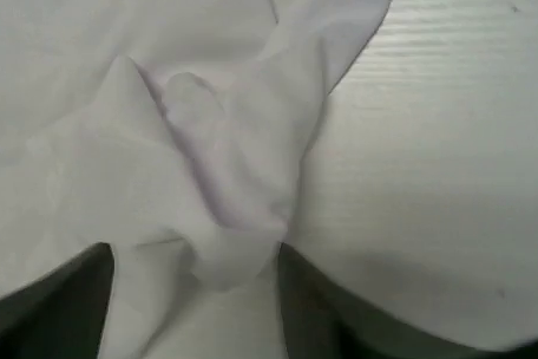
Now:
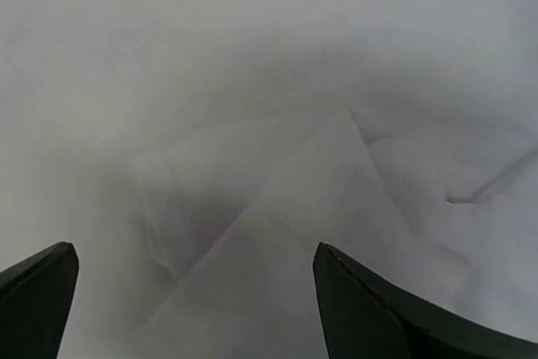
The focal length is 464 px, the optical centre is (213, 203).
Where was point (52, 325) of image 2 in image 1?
on the gripper
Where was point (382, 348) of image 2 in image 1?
on the gripper
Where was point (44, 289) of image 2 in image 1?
on the gripper
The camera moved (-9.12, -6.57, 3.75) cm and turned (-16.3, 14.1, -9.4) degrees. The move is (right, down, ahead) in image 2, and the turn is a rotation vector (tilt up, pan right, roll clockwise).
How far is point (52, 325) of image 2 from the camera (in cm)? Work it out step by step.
Match in image 1: it moves with the camera, so can't triangulate
Depth by eye ≈ 13.1 cm
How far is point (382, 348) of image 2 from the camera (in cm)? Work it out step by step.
Match in image 1: it moves with the camera, so can't triangulate
Depth by eye ≈ 9.3 cm
